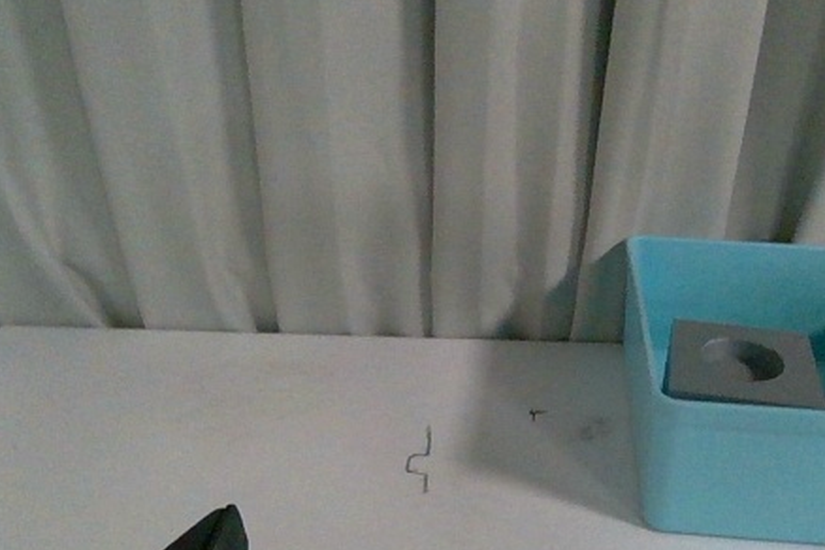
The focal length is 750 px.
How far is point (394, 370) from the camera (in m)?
0.625
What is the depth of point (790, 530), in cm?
45.5
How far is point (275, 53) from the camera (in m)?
0.525
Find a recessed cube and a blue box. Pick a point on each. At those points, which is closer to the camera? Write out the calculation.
Recessed cube: at (733, 364), depth ≈ 49.2 cm
Blue box: at (778, 473), depth ≈ 42.9 cm
Comparison: 42.9 < 49.2
Answer: blue box
